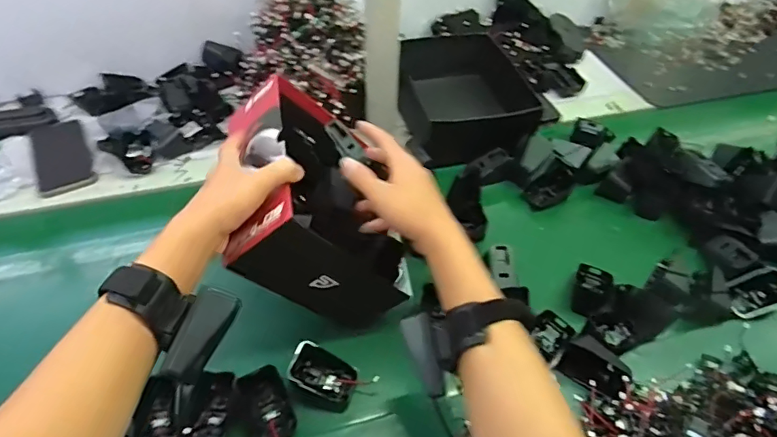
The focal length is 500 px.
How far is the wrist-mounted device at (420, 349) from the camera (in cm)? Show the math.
Endpoints: (414, 314), (444, 395)
Physical size ~ 7.3 cm
Size in pixels = sqrt((444 - 414)**2 + (395 - 314)**2) = 86 px
Distance from the camera = focal length * physical size / size in pixels = 500 * 7.3 / 86 = 42.4 cm
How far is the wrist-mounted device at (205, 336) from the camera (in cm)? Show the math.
Endpoints: (223, 291), (177, 380)
Physical size ~ 7.5 cm
Size in pixels = sqrt((223 - 177)**2 + (380 - 291)**2) = 100 px
Distance from the camera = focal length * physical size / size in pixels = 500 * 7.5 / 100 = 37.5 cm
